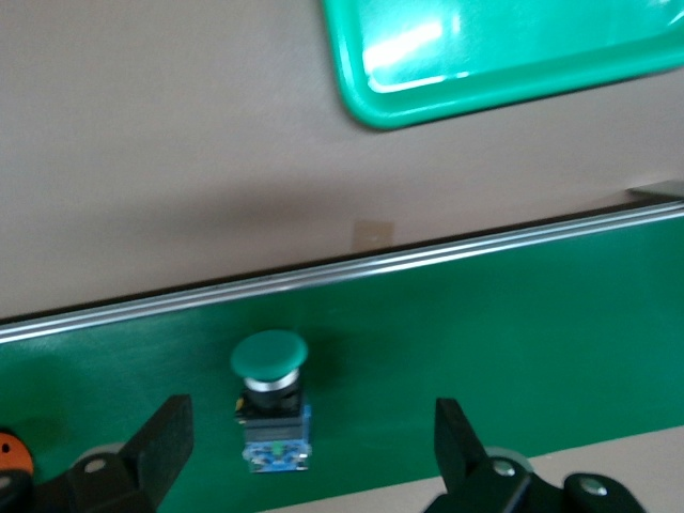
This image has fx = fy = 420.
**Question:** Estimate the camera's range to the surface at column 525, row 386. Report lengths in metres.
**Answer:** Around 0.254 m

**Question:** So how far is the surface at column 414, row 359 from the surface at column 295, row 360? Report lengths in metres.
**Answer:** Around 0.071 m

**Question:** How far into the scene is the surface at column 479, row 125, counting from the camera? Report lengths in metres.
**Answer:** Around 0.278 m

**Question:** At what distance from the camera does the surface at column 295, row 360 appear? Report lengths in metres.
**Answer:** Around 0.223 m

**Question:** Tell me the distance from the viewpoint to the surface at column 450, row 76. Report lengths in metres.
**Answer:** Around 0.267 m

**Question:** distance camera the surface at column 174, row 77
Report lengths in metres.
**Answer:** Around 0.255 m

